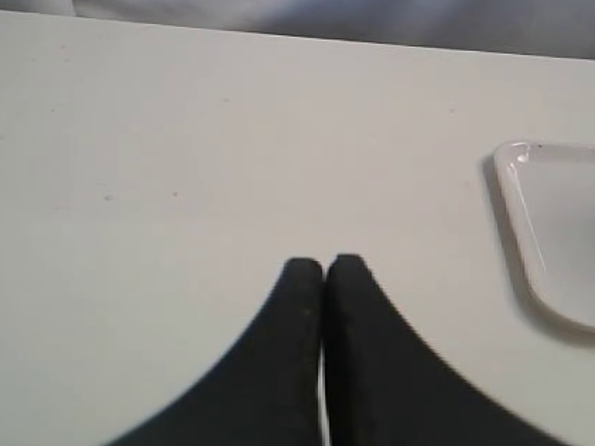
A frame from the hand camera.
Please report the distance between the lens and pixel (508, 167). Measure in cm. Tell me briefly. The distance between the lens and pixel (508, 167) is 50.6 centimetres.
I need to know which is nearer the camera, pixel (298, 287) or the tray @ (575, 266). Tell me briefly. Weighing pixel (298, 287) against the tray @ (575, 266) for camera distance, the nearer is pixel (298, 287).
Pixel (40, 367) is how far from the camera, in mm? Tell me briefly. The distance from the camera to pixel (40, 367) is 357 millimetres.
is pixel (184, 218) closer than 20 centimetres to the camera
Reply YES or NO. NO
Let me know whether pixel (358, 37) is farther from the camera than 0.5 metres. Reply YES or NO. YES
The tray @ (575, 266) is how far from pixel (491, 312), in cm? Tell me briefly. The distance separating pixel (491, 312) and the tray @ (575, 266) is roughly 7.4 centimetres.
